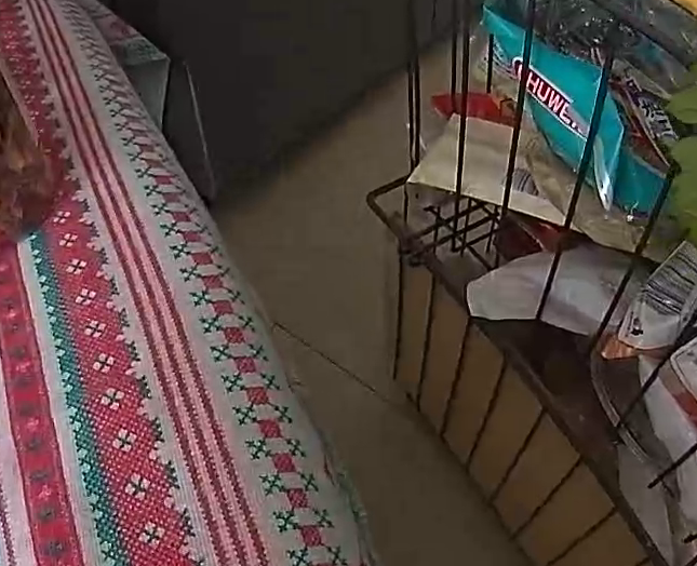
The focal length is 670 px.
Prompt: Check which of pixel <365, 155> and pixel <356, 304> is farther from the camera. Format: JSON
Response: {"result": "pixel <365, 155>"}

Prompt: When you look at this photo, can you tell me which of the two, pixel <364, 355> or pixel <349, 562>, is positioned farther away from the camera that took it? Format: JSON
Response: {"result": "pixel <364, 355>"}

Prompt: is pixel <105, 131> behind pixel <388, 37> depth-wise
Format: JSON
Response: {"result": false}

